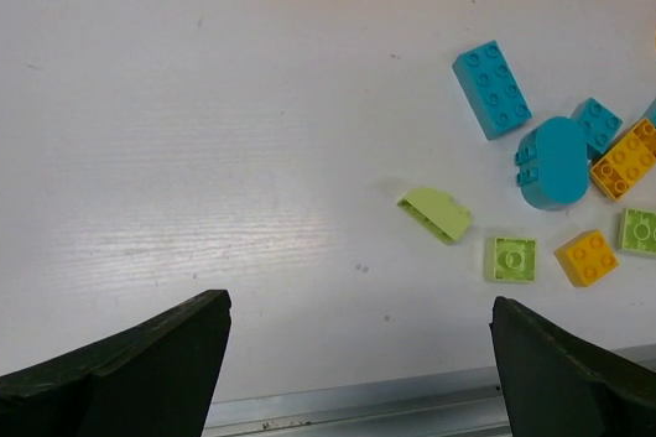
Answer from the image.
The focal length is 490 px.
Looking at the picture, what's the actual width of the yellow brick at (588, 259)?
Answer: It's about 3.6 centimetres across.
